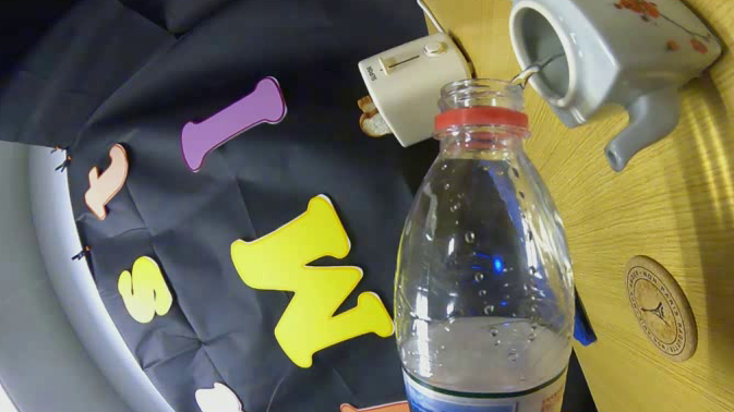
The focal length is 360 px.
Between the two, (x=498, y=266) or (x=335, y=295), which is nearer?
(x=498, y=266)

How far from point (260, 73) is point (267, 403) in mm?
909

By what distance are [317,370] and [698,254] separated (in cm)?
75.2

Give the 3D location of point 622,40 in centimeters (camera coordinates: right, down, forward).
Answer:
(6.2, -5.8, 6.8)

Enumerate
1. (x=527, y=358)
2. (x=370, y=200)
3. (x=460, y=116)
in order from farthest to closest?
(x=370, y=200)
(x=460, y=116)
(x=527, y=358)

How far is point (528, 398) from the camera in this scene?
0.240 ft

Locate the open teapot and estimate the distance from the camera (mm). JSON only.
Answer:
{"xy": [609, 52], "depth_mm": 71}

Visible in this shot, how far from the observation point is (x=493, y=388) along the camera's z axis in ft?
0.24

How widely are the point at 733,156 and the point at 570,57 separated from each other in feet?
0.31

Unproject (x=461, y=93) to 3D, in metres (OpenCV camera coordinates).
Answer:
(0.026, -0.040, 0.099)

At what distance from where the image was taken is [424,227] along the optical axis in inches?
3.76

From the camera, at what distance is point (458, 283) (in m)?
0.09

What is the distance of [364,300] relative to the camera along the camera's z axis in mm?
643

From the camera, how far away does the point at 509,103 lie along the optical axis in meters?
0.10

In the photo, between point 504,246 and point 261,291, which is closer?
point 504,246

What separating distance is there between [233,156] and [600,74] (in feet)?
2.62

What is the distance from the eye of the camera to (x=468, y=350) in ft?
0.26

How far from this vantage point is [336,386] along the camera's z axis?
68.3 centimetres
